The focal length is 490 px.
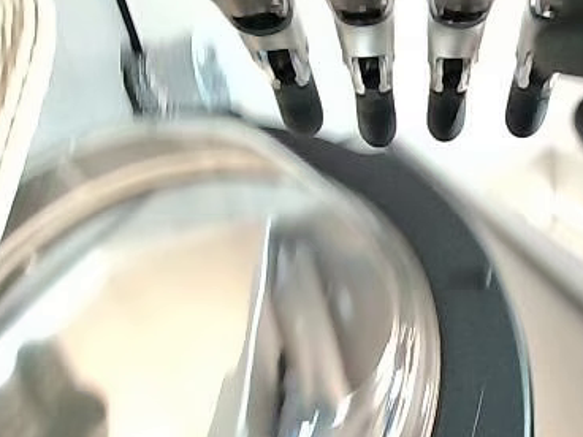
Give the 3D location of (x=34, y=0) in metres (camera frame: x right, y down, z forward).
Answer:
(-0.135, -0.116, 0.312)

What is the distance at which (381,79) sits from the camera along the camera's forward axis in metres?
0.16

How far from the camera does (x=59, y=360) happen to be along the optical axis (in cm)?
27.5

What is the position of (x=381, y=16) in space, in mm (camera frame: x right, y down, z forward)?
(24, -52, 132)

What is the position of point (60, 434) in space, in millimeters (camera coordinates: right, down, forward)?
(-105, 101, 246)

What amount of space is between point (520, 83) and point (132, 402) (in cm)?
22.2

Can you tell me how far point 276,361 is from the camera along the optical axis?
0.24 metres

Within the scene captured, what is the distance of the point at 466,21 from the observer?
5.14 inches

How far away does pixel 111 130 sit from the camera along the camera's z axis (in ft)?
1.21

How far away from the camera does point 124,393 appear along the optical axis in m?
0.26

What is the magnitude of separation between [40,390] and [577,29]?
27.9 centimetres

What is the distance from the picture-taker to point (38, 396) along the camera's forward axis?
0.26m

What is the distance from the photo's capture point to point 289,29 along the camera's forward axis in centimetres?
13.7

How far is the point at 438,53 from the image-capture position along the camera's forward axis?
149mm
